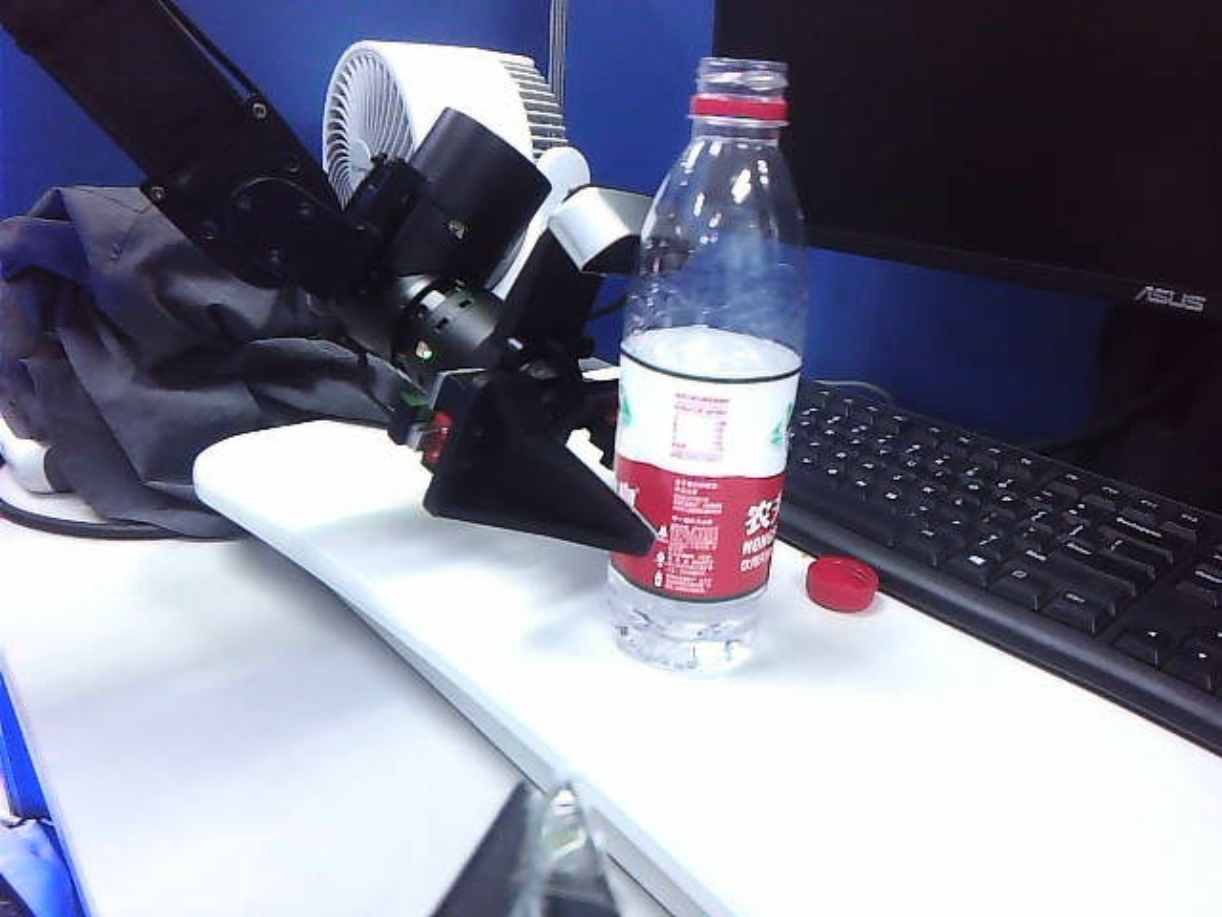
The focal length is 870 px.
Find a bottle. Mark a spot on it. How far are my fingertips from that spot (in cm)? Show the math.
Where the fingertips would meet: pixel (540, 794), depth ≈ 9.6 cm
Bottle: pixel (715, 314), depth ≈ 29.1 cm
Ahead = object depth − fingertip depth = 29.1 − 9.6 = 19.5 cm
Right of the fingertips ≈ 4.0 cm
Down from the fingertips ≈ -8.5 cm
Straight-line distance = √(ahead² + right² + down²) = √(19.5² + 4.0² + (-8.5)²) = 21.6 cm
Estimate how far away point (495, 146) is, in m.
0.384
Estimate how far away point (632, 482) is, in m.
0.329
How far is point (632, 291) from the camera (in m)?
0.312
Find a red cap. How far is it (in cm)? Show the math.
Location: (842, 583)
Opposite edges: (806, 578), (877, 589)
Size in the image = √((877 − 806)² + (589 − 578)²) = 72 px
Physical size ≈ 3.3 cm
Depth = focal length × physical size ÷ size in the image = 870 × 3.3 ÷ 72 = 39.9 cm
